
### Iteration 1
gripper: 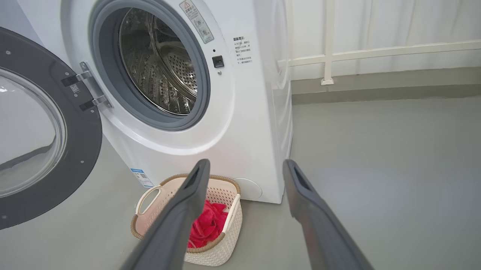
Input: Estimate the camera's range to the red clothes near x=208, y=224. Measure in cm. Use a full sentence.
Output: The red clothes near x=208, y=224 are at a depth of 52.6 cm.
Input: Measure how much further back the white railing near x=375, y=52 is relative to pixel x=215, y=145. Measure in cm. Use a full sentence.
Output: The depth offset of the white railing near x=375, y=52 relative to pixel x=215, y=145 is 54.9 cm.
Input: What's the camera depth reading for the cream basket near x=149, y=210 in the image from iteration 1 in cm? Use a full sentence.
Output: From the lens, the cream basket near x=149, y=210 in the image from iteration 1 is about 59.0 cm away.

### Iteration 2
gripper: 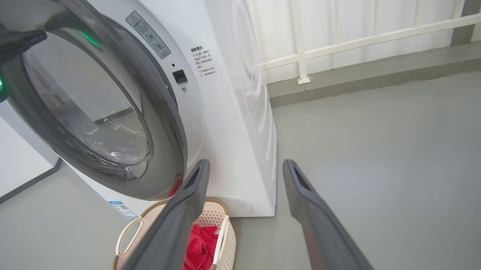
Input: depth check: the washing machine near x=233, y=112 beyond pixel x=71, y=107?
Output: no
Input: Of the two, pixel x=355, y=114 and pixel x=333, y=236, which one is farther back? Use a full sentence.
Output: Comparing how far pixel x=355, y=114 and pixel x=333, y=236 are from the camera, the farther is pixel x=355, y=114.
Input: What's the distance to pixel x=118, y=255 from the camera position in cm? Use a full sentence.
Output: Relative to the camera, pixel x=118, y=255 sits at a depth of 48.1 cm.
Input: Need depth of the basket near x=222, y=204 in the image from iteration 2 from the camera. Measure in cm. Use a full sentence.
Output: Looking through the camera, the basket near x=222, y=204 in the image from iteration 2 is about 51.4 cm away.
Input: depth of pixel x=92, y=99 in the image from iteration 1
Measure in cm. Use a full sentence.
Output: The image puts pixel x=92, y=99 in the image from iteration 1 at a depth of 54.5 cm.
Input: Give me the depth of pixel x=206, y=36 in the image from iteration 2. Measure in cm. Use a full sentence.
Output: Looking through the camera, pixel x=206, y=36 in the image from iteration 2 is about 29.3 cm away.
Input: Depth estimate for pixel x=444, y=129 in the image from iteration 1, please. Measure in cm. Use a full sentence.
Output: The estimated depth of pixel x=444, y=129 in the image from iteration 1 from the camera is 76.3 cm.
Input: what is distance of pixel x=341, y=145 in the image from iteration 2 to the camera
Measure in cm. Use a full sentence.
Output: The camera is separated from pixel x=341, y=145 in the image from iteration 2 by 77.6 cm.
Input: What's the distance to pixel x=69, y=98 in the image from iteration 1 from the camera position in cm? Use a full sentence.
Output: The estimated depth of pixel x=69, y=98 in the image from iteration 1 from the camera is 49.7 cm.
